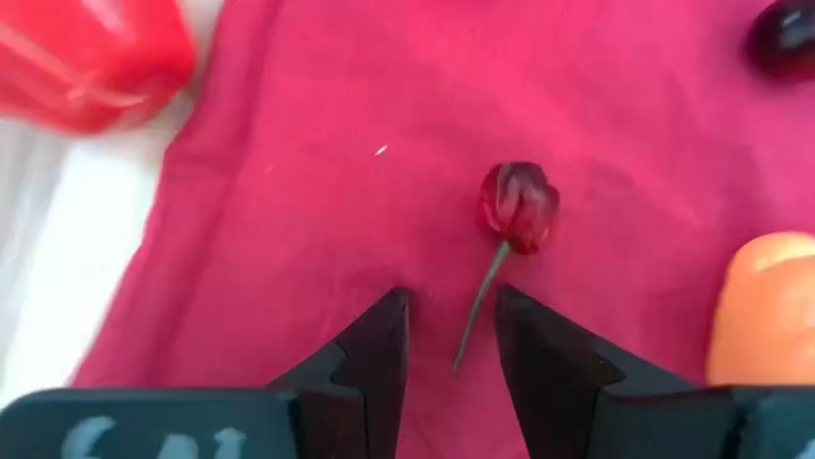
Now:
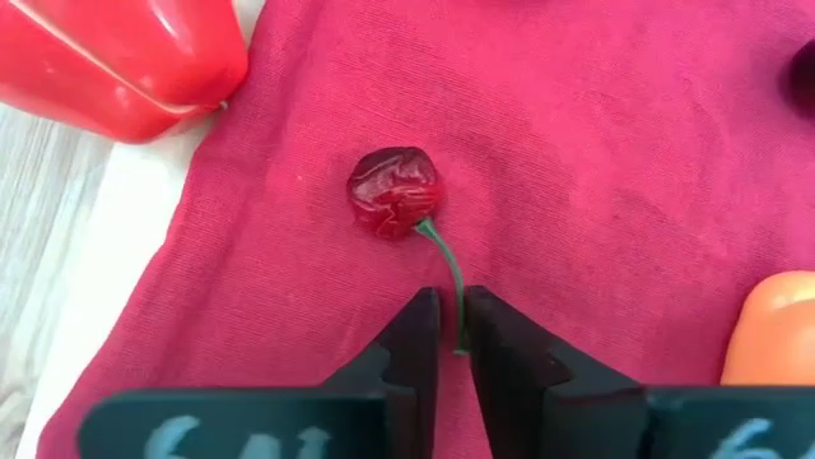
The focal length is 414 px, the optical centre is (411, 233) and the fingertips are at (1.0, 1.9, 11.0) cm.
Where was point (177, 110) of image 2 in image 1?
[123, 102]
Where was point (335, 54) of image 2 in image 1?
[297, 50]
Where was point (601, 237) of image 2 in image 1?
[580, 210]
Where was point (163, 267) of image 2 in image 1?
[144, 267]
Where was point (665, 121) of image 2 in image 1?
[634, 91]
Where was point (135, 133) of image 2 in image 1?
[83, 127]
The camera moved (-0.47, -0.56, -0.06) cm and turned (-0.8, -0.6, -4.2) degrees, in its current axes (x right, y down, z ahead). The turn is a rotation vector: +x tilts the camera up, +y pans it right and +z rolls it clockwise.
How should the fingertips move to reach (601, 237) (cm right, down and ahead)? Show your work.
In image 1: (580, 210)
Lens distortion: small
Without the rotation = (580, 210) rotated by (0.8, 0.6, 4.2) degrees = (587, 217)
Disparity in y = 217 - 237 = -20 px
Pixels from centre = 217 - 233 = -16 px
Depth = (focal length * move down - pixels from centre * move ahead) / disparity = (414 * (-0.56) - (-16) * (-0.06)) / (-20) = (-231.84 - 0.96) / (-20) = -232.8 / (-20) = 11.6 cm
Right of the camera = (x - centre x) * depth / focal length = (601 - 411) * 11.6 / 414 = 5.3 cm
Down from the camera = (y - centre y) * depth / focal length = (237 - 233) * 11.6 / 414 = 0.1 cm
Offset = (right, down, depth) - fingertips = (5.3, 0.1, 11.6) - (1.0, 1.9, 11.0) = (4.3, -1.8, 0.6) cm
Between the fingers? maybe
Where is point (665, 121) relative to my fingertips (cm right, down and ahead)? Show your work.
In image 1: (634, 91)
Lens distortion: small
Without the rotation = (634, 91) rotated by (0.8, 0.6, 4.2) degrees = (651, 101)
Disparity in y = 101 - 121 = -20 px
Pixels from centre = 101 - 233 = -132 px
Depth = (focal length * move down - pixels from centre * move ahead) / disparity = (414 * (-0.56) - (-132) * (-0.06)) / (-20) = (-231.84 - 7.92) / (-20) = -239.76 / (-20) = 12.0 cm
Right of the camera = (x - centre x) * depth / focal length = (665 - 411) * 12.0 / 414 = 7.4 cm
Down from the camera = (y - centre y) * depth / focal length = (121 - 233) * 12.0 / 414 = -3.2 cm
Offset = (right, down, depth) - fingertips = (7.4, -3.2, 12.0) - (1.0, 1.9, 11.0) = (6.4, -5.1, 1.0) cm
Between the fingers? no
